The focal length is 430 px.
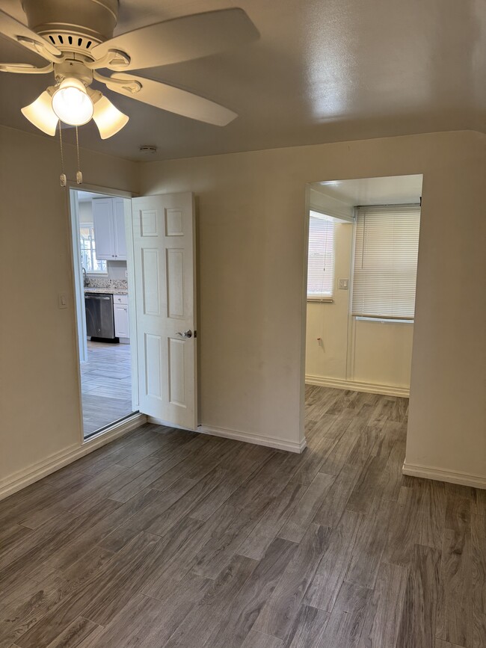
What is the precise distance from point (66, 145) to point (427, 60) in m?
2.46

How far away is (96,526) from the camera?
254cm

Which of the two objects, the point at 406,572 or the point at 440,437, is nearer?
the point at 406,572

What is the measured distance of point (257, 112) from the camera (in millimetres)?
2383

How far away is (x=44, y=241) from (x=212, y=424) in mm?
2052

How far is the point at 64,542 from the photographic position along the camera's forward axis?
2.39 meters

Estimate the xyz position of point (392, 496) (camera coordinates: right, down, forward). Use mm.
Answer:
(1009, 1162, 2877)

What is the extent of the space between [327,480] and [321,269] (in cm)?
287

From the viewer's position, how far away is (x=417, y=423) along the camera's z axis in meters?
3.10

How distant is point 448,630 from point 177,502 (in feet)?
5.35

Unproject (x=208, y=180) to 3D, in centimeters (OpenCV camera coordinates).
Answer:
(-29, -120, 357)

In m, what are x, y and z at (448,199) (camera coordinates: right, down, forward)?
(1.36, -0.82, 2.83)

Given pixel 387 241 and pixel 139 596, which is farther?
pixel 387 241

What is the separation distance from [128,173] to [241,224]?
1.16 meters

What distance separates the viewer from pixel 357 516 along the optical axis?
2.66m

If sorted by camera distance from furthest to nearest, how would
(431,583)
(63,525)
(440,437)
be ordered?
(440,437), (63,525), (431,583)

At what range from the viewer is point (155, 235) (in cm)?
368

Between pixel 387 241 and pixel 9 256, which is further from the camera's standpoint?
pixel 387 241

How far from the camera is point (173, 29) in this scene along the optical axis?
1.16m

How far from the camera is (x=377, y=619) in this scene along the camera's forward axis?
1.90 metres

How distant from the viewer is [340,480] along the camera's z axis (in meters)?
3.09

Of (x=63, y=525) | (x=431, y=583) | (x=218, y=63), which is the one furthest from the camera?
(x=63, y=525)

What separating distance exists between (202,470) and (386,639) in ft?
5.60
